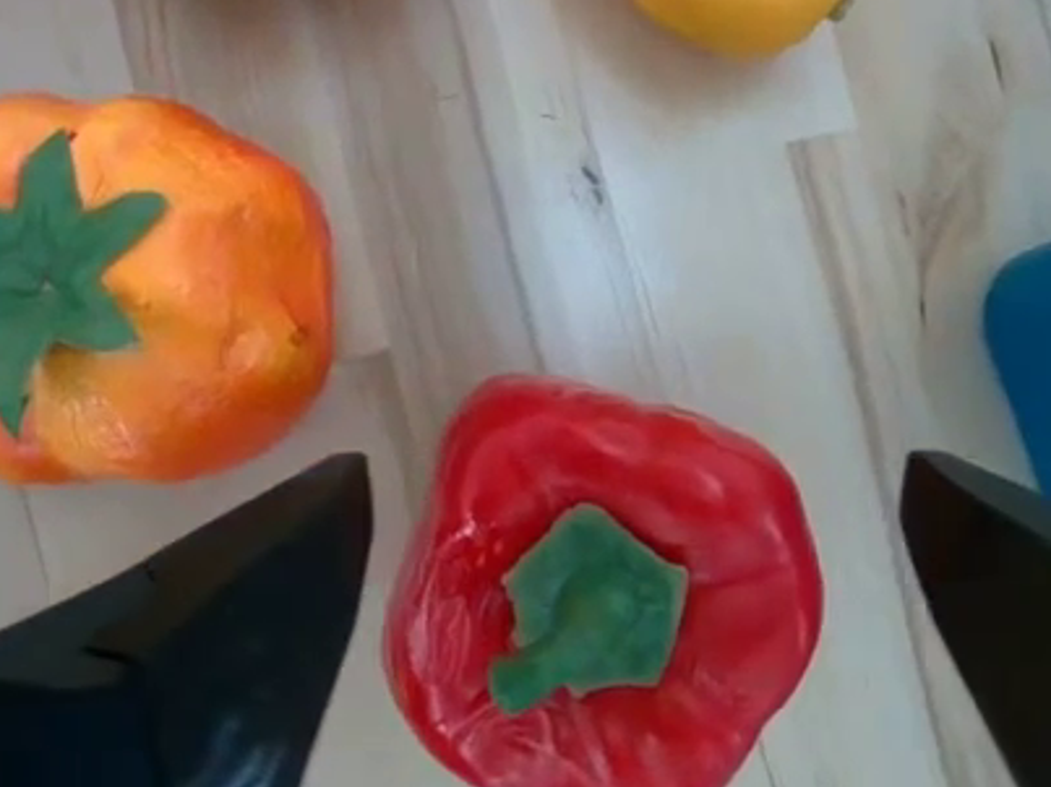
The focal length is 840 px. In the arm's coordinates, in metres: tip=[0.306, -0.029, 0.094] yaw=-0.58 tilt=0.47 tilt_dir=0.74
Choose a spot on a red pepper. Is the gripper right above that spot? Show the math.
Red pepper: pixel (603, 618)
Spot straight below the gripper: (609, 483)
Offset right in the picture ≈ -0.001 m
Offset up in the picture ≈ -0.020 m
Picture right, in the arm's axes = (cos(yaw), sin(yaw)) = (cos(-0.58), sin(-0.58)) = (0.836, -0.548)
Picture up, in the arm's axes = (-sin(yaw), cos(yaw)) = (0.548, 0.836)
Move = offset right × picture right + offset up × picture up = -0.001 × (0.836, -0.548) + (-0.020) × (0.548, 0.836) = (-0.012, -0.016) m
New position = tip + move = (0.306, -0.029) + (-0.012, -0.016) = (0.294, -0.045) m
Length of the move = √((-0.012)² + (-0.016)²) = 0.02000 m
Lined up (within 0.02 m)? 0.02000 ≥ 0.02, so no
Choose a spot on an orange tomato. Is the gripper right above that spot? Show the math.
Orange tomato: pixel (95, 280)
Spot straight below the gripper: (609, 483)
Offset right in the picture ≈ -0.082 m
Offset up in the picture ≈ 0.032 m
Picture right, in the arm's axes = (cos(yaw), sin(yaw)) = (cos(-0.58), sin(-0.58)) = (0.836, -0.548)
Picture up, in the arm's axes = (-sin(yaw), cos(yaw)) = (0.548, 0.836)
Move = offset right × picture right + offset up × picture up = -0.082 × (0.836, -0.548) + 0.032 × (0.548, 0.836) = (-0.051, 0.072) m
New position = tip + move = (0.306, -0.029) + (-0.051, 0.072) = (0.255, 0.043) m
Length of the move = √((-0.051)² + 0.072²) = 0.088 m
Lined up (within 0.02 m)? 0.088 ≥ 0.02, so no
